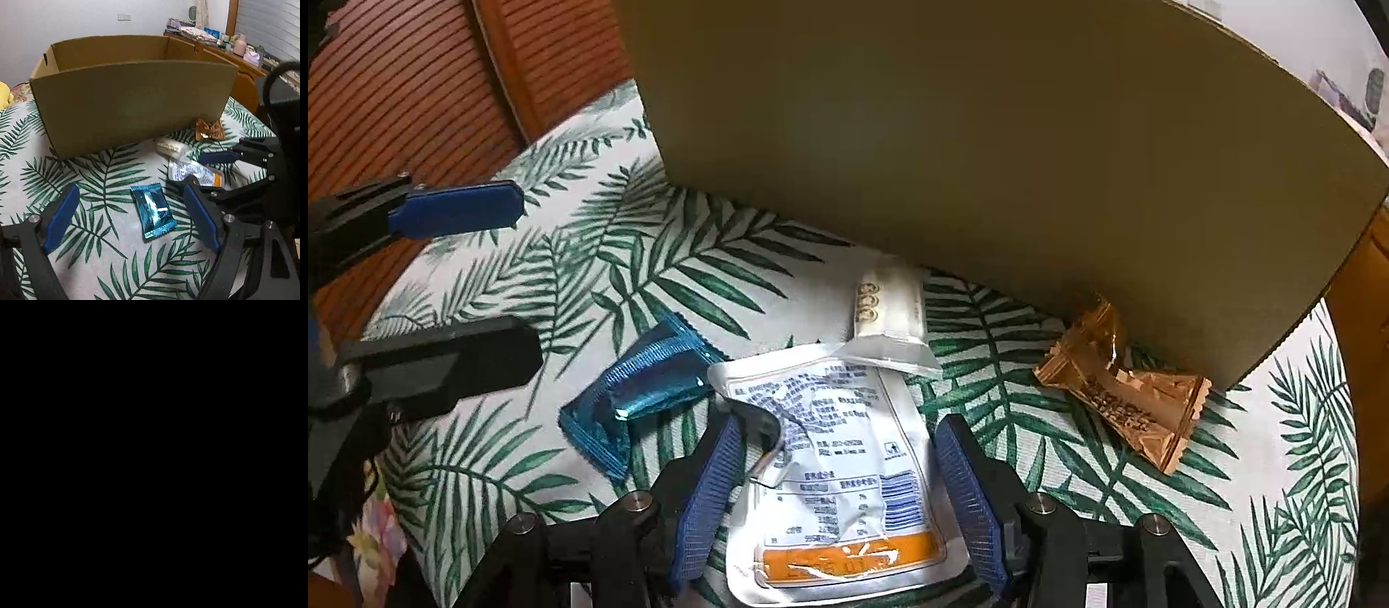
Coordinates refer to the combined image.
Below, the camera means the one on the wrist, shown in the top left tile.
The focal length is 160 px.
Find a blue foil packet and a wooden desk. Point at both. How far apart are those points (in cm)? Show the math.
Blue foil packet: pixel (153, 210), depth ~ 15.1 cm
Wooden desk: pixel (216, 51), depth ~ 121.6 cm
Difference in the image plane ~ 126.0 cm
Depth difference = 121.6 - 15.1 = 106.5 cm
Straight-line distance = sqrt(difference in the image plane**2 + depth difference**2) = sqrt(126.0**2 + 106.5**2) = 165.0 cm
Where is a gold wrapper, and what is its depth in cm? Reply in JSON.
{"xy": [209, 130], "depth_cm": 23.9}
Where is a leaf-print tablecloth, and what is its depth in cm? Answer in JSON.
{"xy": [92, 178], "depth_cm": 19.0}
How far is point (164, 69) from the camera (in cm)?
16.3
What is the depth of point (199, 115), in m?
0.255
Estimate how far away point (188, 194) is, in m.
0.105
